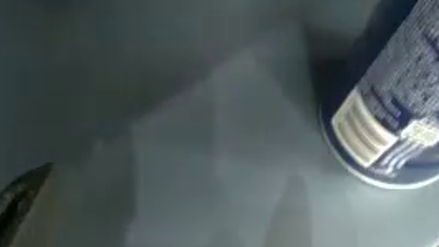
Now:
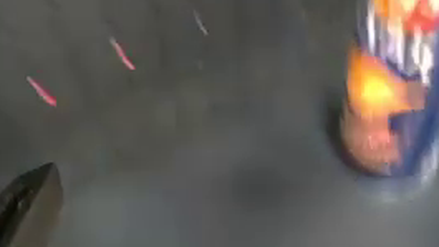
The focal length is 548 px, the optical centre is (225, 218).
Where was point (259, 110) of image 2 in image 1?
out of view
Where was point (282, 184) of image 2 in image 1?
out of view
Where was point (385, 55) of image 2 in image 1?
out of view
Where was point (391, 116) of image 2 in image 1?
out of view
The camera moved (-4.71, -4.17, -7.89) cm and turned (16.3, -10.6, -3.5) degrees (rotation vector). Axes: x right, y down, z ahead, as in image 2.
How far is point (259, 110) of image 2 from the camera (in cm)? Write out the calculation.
In image 1: out of view, so can't triangulate
Depth ≈ 38.3 cm
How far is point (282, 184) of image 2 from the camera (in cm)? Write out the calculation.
In image 1: out of view, so can't triangulate
Depth ≈ 35.7 cm
